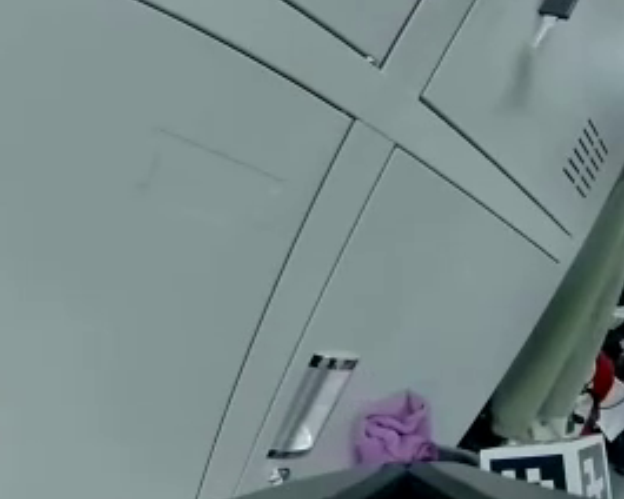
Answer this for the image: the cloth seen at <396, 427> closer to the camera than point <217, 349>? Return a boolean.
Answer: False
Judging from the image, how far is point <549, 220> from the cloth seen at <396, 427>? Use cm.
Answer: approx 25 cm
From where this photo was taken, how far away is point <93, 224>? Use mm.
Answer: The depth is 164 mm.
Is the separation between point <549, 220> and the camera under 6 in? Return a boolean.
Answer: False
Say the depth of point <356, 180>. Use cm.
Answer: 21 cm.
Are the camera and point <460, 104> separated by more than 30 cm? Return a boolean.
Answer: False
